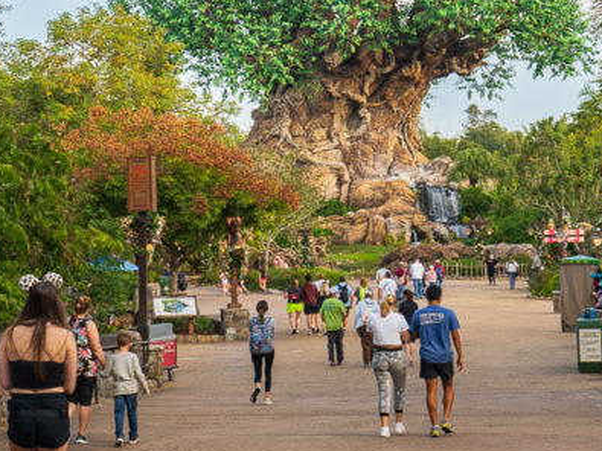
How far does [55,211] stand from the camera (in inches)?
860

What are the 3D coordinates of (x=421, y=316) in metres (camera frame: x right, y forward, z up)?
(1.35, 14.72, -1.01)

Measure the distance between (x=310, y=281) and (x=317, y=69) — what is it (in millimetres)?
32947

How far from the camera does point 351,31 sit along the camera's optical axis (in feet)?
216

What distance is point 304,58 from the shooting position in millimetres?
67034

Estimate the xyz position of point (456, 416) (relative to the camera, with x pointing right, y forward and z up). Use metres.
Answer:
(2.02, 17.13, -2.48)

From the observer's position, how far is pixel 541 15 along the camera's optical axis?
6489 cm

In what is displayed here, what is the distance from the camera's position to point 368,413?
58.5 feet

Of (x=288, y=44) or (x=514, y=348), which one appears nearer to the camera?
(x=514, y=348)

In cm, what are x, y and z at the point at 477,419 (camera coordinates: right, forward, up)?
(223, 1662, -244)

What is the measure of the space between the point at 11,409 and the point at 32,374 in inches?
11.6

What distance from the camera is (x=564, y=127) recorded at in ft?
211

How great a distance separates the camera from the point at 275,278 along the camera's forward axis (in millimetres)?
55872

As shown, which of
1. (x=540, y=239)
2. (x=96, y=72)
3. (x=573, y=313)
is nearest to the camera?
(x=573, y=313)

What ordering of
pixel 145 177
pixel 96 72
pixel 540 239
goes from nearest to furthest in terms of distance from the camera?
1. pixel 145 177
2. pixel 96 72
3. pixel 540 239

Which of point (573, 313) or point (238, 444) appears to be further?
point (573, 313)

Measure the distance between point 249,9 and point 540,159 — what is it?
1611 cm

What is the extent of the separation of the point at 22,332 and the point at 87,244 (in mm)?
15466

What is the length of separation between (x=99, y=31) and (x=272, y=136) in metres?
21.4

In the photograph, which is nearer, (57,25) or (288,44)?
(57,25)

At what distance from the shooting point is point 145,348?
79.4 ft

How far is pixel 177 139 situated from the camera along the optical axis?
36547mm

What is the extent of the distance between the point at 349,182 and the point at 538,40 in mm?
12798
